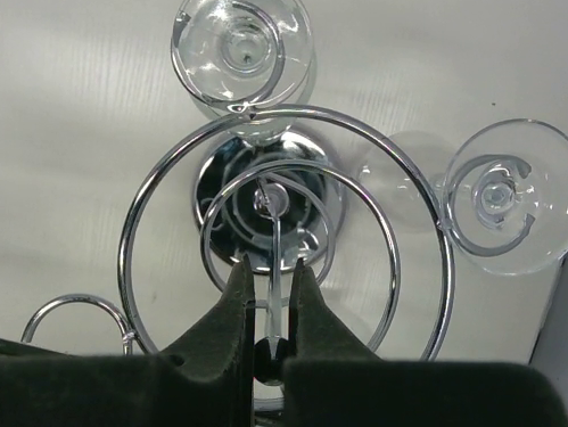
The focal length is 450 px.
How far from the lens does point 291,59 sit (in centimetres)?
18.6

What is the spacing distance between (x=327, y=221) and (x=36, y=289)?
318 mm

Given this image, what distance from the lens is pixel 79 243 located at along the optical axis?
0.467 metres

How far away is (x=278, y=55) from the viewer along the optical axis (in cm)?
18.0

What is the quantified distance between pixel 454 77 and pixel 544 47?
8.5 cm

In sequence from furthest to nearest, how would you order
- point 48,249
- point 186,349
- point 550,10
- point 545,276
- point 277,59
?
point 48,249, point 545,276, point 550,10, point 277,59, point 186,349

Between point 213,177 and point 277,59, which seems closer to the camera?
point 277,59

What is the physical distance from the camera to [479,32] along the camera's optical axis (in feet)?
1.322

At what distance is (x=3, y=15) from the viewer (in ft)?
1.440

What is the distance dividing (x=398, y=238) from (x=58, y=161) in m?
0.350

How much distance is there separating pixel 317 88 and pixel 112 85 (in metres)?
0.200

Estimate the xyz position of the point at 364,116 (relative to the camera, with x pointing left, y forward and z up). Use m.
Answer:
(-0.077, 0.423, 0.092)

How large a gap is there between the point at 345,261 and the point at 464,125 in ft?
0.569

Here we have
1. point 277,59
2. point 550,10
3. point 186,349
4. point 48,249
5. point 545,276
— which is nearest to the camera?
point 186,349

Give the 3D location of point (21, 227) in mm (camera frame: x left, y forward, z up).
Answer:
(273, 470, -14)

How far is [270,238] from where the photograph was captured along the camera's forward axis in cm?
42.0

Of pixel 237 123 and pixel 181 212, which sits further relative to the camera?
pixel 181 212

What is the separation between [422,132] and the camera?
1.380 feet

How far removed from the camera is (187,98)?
435 mm

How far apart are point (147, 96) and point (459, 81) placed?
0.977 ft

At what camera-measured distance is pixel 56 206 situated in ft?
1.520

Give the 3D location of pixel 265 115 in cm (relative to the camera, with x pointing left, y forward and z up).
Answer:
(0.8, 18.7, 4.1)

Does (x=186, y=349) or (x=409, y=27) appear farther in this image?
(x=409, y=27)
